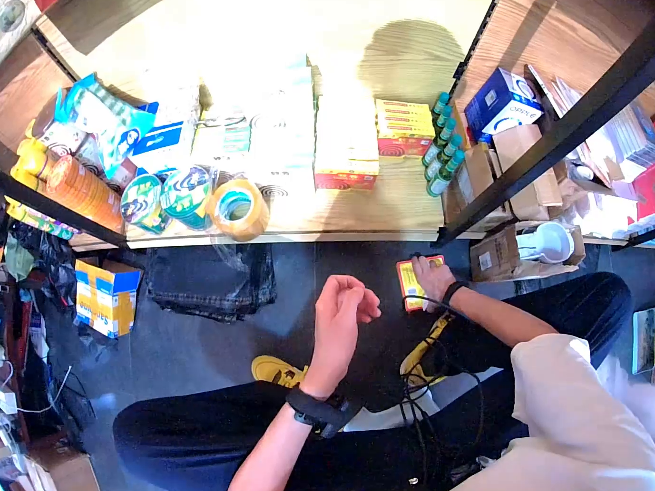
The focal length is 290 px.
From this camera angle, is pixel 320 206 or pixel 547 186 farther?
pixel 320 206

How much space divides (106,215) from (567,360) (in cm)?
102.3

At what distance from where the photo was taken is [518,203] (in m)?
0.52

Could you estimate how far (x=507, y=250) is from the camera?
56.7cm

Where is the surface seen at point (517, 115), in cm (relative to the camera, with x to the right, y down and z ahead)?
(41.9, -30.2, 50.7)

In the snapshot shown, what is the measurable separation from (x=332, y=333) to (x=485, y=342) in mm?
453

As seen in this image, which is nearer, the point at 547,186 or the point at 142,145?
the point at 547,186

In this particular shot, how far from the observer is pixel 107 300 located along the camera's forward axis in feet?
2.16

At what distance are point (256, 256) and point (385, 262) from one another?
34.6cm

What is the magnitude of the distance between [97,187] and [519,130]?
1071 mm

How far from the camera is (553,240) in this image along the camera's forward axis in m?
0.54

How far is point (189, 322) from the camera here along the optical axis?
756 mm

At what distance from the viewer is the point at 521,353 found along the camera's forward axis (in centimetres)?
31.9

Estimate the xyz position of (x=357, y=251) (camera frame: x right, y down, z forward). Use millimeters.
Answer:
(81, 15, 790)

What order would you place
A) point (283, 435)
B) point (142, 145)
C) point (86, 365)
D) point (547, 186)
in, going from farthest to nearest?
point (86, 365), point (142, 145), point (547, 186), point (283, 435)

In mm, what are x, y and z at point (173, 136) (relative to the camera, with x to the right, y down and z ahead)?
(-339, -246, 552)

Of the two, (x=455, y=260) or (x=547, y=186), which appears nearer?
(x=547, y=186)

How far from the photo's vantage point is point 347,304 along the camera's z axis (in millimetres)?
346

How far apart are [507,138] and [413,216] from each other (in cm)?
31.2

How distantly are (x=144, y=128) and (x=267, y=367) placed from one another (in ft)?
2.13

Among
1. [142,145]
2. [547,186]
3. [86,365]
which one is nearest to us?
[547,186]

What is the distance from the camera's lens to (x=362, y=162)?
597 millimetres

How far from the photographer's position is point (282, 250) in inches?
30.34
